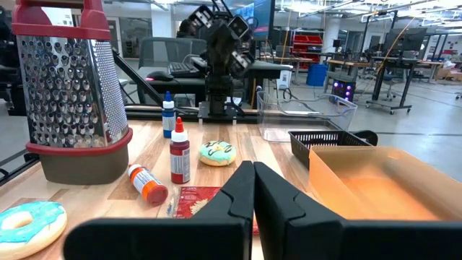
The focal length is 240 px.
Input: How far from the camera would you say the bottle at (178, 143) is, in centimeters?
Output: 39.7 centimeters
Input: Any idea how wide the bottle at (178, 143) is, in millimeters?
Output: 32 millimeters
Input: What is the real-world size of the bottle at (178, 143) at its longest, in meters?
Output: 0.120 meters
